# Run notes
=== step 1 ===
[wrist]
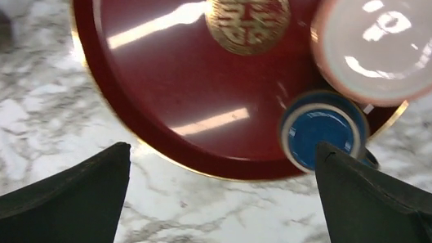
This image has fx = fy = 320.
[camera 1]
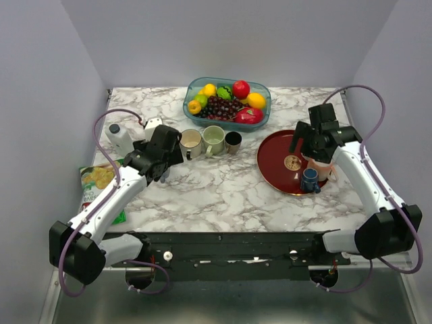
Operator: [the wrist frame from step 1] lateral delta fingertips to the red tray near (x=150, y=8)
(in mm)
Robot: left: 67
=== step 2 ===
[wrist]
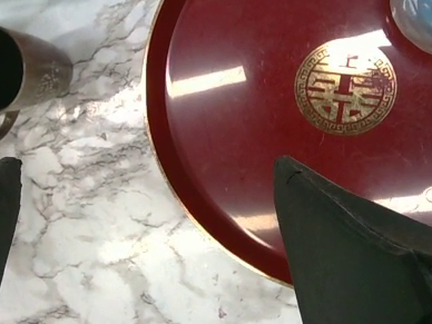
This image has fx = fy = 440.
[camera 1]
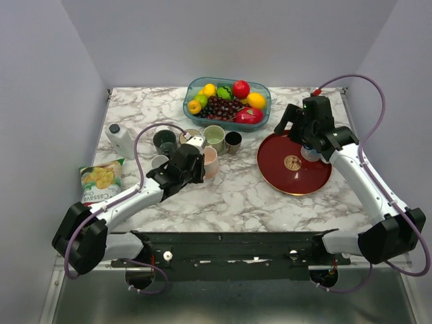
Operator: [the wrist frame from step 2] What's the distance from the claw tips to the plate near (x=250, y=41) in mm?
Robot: 219
